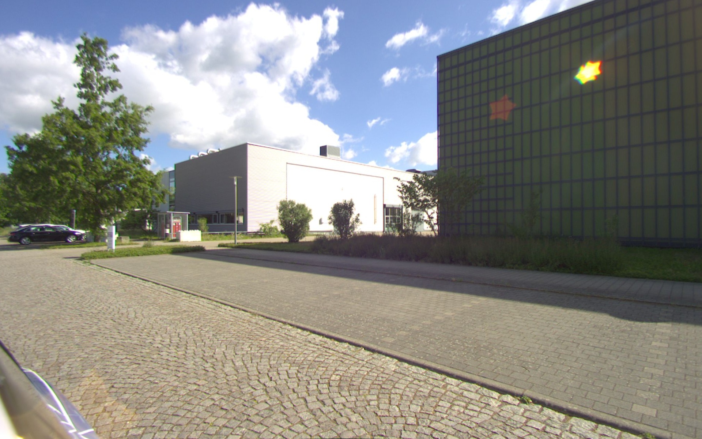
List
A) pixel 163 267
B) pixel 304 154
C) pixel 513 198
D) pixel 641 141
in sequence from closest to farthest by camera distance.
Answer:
pixel 163 267 < pixel 641 141 < pixel 513 198 < pixel 304 154

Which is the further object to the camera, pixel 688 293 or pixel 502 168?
pixel 502 168

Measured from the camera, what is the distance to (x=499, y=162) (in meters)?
17.8

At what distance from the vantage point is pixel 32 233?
28005 millimetres

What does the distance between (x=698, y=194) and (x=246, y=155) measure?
30955 mm

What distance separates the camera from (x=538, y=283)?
760 cm

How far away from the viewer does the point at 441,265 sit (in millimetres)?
10781

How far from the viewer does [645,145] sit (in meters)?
14.0

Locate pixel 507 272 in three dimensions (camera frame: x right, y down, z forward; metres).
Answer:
(4.05, 1.32, 9.13)

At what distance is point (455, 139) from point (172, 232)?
22.9m

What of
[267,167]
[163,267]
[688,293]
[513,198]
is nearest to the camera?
[688,293]

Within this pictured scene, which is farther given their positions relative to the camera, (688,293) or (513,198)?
(513,198)

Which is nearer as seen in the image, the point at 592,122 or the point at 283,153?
the point at 592,122

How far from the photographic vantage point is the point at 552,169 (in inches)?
637

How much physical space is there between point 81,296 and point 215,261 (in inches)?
238

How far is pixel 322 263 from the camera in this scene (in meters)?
11.9

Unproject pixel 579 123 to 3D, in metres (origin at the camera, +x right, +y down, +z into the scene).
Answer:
(9.98, -3.91, 15.57)

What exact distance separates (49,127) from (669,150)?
3114 cm

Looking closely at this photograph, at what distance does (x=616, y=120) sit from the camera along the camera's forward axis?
1468cm

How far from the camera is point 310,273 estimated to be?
9.96 metres

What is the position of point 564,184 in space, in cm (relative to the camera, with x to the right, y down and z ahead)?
(954, -143, 1590)

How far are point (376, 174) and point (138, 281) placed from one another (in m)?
40.4

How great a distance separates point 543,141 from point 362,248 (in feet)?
31.6
